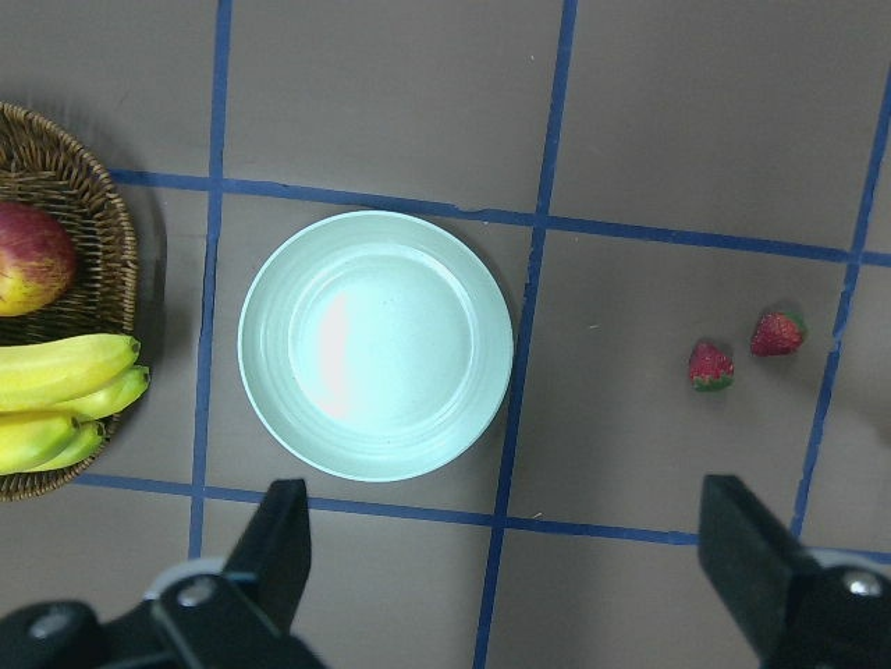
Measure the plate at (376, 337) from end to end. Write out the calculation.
Physical span: about 19.6 cm
Opposite edges: (238, 346), (513, 346)
Span in the image = 513 - 238 = 275 px
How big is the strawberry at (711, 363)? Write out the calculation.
Physical span: about 3.5 cm
Opposite edges: (711, 343), (711, 390)
Span in the image = 390 - 343 = 47 px
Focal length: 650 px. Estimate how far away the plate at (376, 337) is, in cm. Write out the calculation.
Distance = focal length * physical span / span in the image = 650 * 19.6 / 275 = 46.3 cm
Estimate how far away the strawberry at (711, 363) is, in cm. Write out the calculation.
Distance = focal length * physical span / span in the image = 650 * 3.5 / 47 = 48.4 cm
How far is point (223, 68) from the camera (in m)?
0.453
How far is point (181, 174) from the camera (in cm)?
46.5
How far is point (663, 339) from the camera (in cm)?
49.4
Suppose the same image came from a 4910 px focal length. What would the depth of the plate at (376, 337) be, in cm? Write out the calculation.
Distance = focal length * physical span / span in the image = 4910 * 19.6 / 275 = 349.9 cm
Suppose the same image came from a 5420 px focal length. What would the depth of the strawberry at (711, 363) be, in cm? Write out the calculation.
Distance = focal length * physical span / span in the image = 5420 * 3.5 / 47 = 403.6 cm
